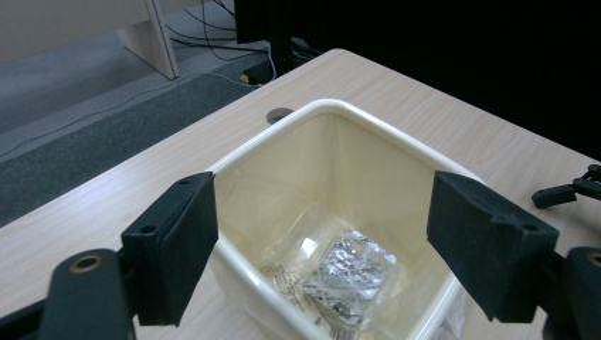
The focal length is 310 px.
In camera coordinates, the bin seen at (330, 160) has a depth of 29.9 centimetres.
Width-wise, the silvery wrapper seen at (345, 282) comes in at 8.3 centimetres.
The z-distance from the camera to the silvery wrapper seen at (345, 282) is 29.5 centimetres.
